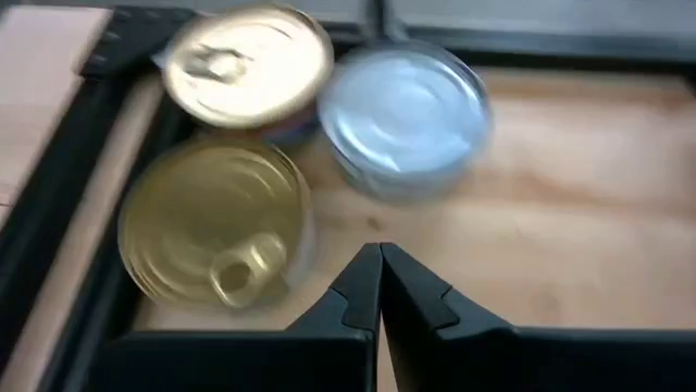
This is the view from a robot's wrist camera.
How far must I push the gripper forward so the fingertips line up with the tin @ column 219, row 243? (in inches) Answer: 1.7 inches
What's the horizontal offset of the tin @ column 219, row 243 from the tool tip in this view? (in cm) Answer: left by 6.8 centimetres
